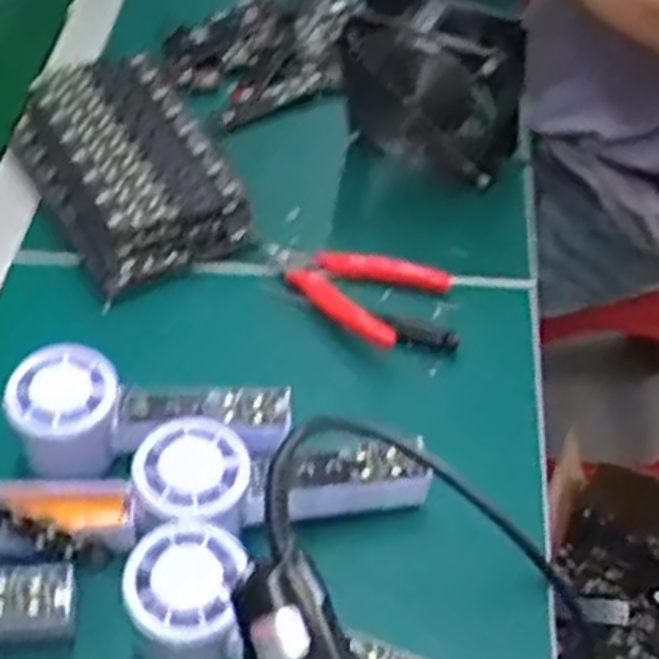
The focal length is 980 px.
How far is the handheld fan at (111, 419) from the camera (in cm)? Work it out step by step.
Edges: (2, 410), (292, 410)
Actual size across the view: about 15.6 cm
Size in pixels = 292 - 2 = 290 px
Depth = focal length * actual size / size in pixels = 980 * 15.6 / 290 = 52.7 cm
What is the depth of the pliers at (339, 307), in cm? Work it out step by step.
Edges: (266, 257), (455, 281)
Actual size across the view: about 11.8 cm
Size in pixels = sqrt((455 - 266)^2 + (281 - 257)^2) = 191 px
Depth = focal length * actual size / size in pixels = 980 * 11.8 / 191 = 60.5 cm
